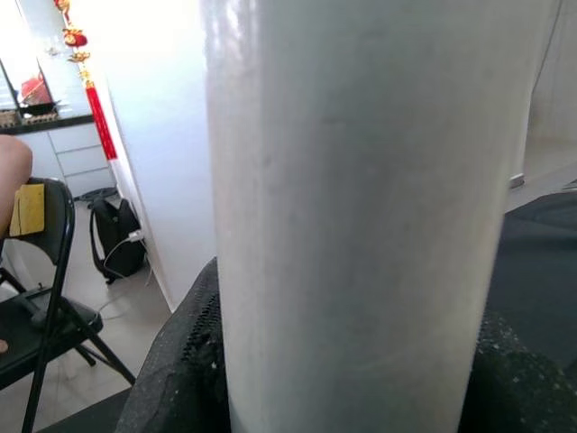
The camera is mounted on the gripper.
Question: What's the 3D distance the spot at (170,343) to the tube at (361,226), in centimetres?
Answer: 3.9 centimetres

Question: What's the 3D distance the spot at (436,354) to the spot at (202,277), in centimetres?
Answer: 4.8 centimetres

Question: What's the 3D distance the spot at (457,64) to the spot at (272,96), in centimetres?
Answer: 2.3 centimetres

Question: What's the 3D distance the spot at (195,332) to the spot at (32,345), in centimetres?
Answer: 106.1 centimetres

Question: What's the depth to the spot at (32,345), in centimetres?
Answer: 88.6 centimetres

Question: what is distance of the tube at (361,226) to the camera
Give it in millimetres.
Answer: 50 millimetres

